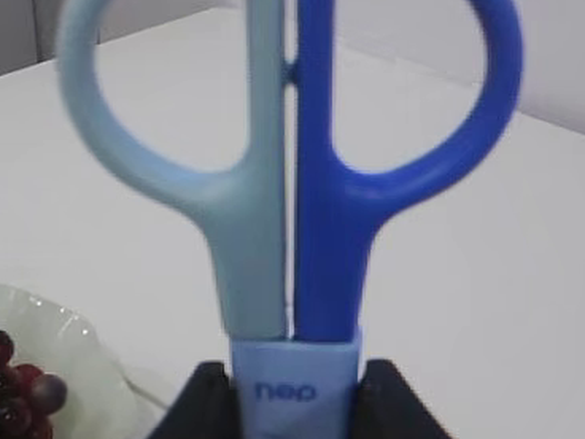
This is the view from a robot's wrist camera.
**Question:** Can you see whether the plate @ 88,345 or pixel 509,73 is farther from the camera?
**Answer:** The plate @ 88,345

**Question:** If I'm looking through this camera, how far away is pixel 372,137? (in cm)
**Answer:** Approximately 78.6 cm

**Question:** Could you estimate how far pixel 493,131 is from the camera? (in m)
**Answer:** Approximately 0.097 m

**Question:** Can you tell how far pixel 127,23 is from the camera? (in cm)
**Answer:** Approximately 120.3 cm

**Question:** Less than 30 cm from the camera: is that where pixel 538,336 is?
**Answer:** No

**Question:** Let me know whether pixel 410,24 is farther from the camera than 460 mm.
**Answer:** Yes

